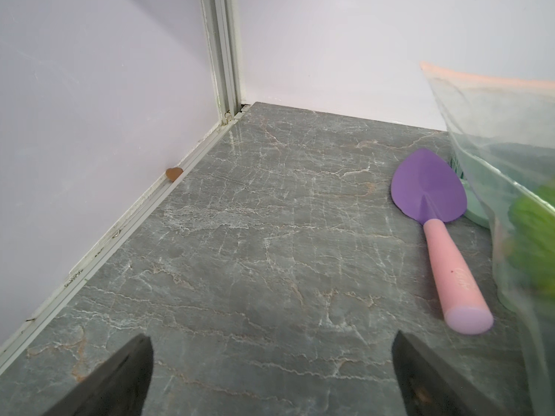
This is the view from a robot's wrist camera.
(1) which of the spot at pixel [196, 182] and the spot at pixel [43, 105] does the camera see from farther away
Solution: The spot at pixel [196, 182]
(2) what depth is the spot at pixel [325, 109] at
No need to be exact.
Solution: 0.44 m
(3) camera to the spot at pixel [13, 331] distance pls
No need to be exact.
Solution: 0.22 m
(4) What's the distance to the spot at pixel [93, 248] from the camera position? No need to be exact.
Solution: 0.28 m
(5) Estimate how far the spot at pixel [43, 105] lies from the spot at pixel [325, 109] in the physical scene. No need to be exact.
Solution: 0.38 m
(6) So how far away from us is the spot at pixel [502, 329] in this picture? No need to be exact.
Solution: 0.19 m
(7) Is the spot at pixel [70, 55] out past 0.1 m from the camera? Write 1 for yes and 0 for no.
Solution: 1
